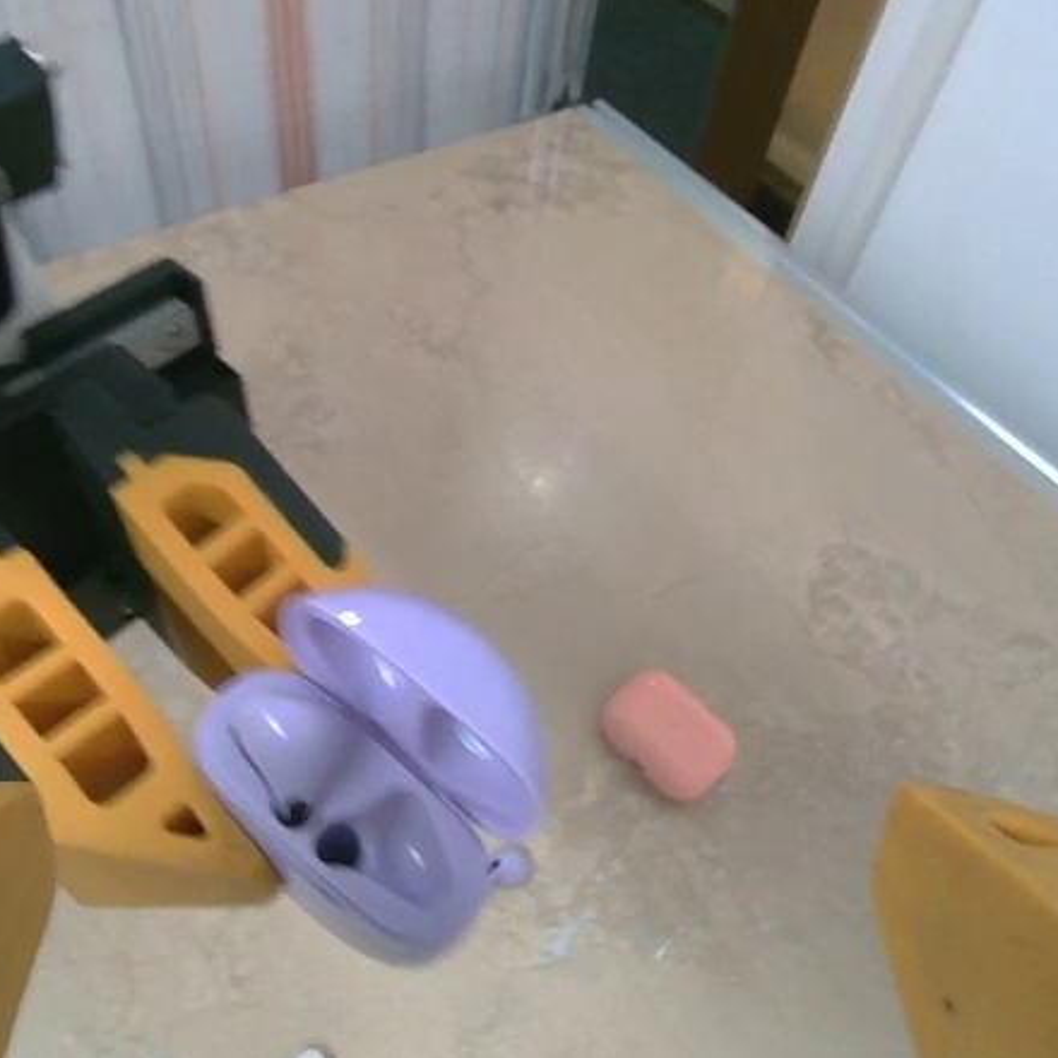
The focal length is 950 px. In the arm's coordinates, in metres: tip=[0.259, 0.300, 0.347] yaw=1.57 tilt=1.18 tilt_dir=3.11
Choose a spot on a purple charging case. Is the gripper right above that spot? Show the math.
Purple charging case: pixel (369, 758)
Where the gripper would land: (437, 946)
Error right in the picture ≈ -0.011 m
Error up in the picture ≈ 0.023 m
Picture right, in the arm's axes = (cos(yaw), sin(yaw)) = (cos(1.57), sin(1.57)) = (0.001, 1.000)
Picture up, in the arm's axes = (-sin(yaw), cos(yaw)) = (-1.000, 0.001)
Move = error right × picture right + error up × picture up = -0.011 × (0.001, 1.000) + 0.023 × (-1.000, 0.001) = (-0.023, -0.011) m
Target = tip + move = (0.259, 0.300) + (-0.023, -0.011) = (0.236, 0.289) m
Distance to move = √((-0.023)² + (-0.011)²) = 0.025 m
Lined up (within 0.02 m)? 0.025 ≥ 0.02, so no
